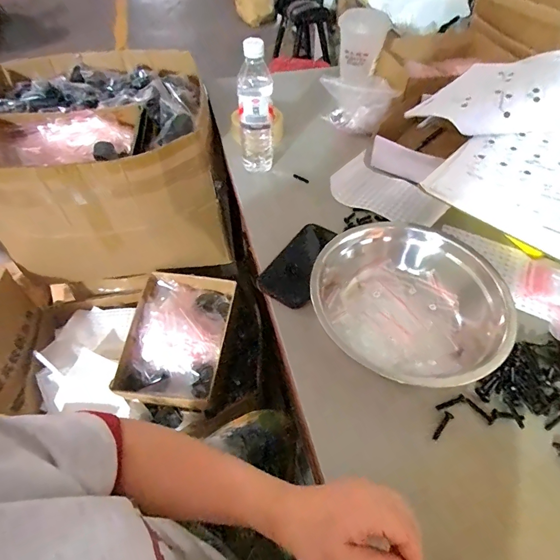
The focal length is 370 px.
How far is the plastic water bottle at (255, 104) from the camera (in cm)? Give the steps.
Edge pixels: (254, 37), (256, 172)
Actual size ≈ 24.4 cm
Size in pixels = √((256 − 254)² + (172 − 37)²) = 135 px
Distance from the camera = focal length × actual size / size in pixels = 370 × 24.4 / 135 = 66.9 cm
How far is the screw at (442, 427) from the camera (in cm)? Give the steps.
Edge pixels: (450, 412), (431, 438)
Actual size ≈ 3.8 cm
Size in pixels = √((450 − 431)² + (438 − 412)²) = 32 px
Distance from the camera = focal length × actual size / size in pixels = 370 × 3.8 / 32 = 43.9 cm
